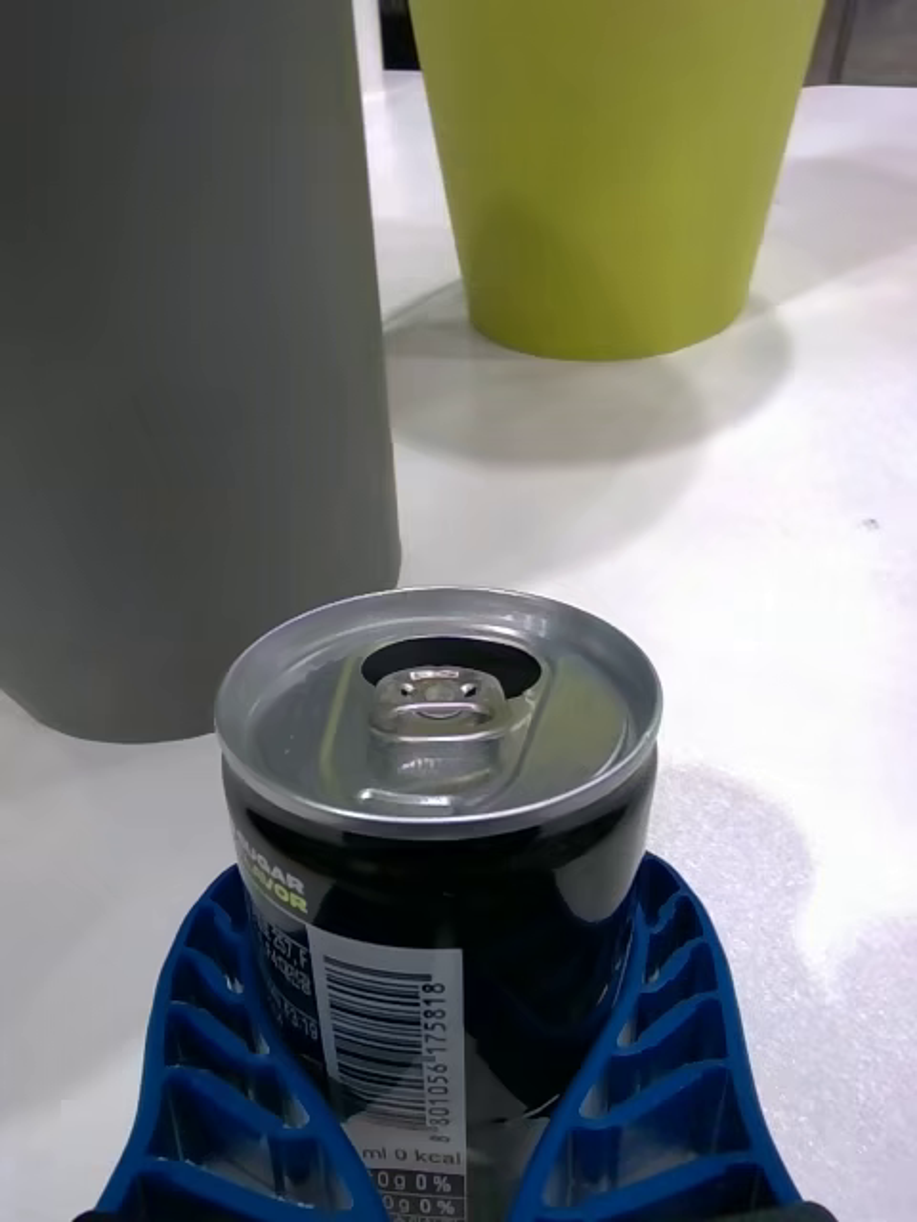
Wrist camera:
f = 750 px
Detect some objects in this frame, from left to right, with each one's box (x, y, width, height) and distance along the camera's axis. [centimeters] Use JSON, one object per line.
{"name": "gray cup", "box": [0, 0, 399, 741], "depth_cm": 16.9}
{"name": "yellow-green cup", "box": [411, 0, 410, 359], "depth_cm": 31.1}

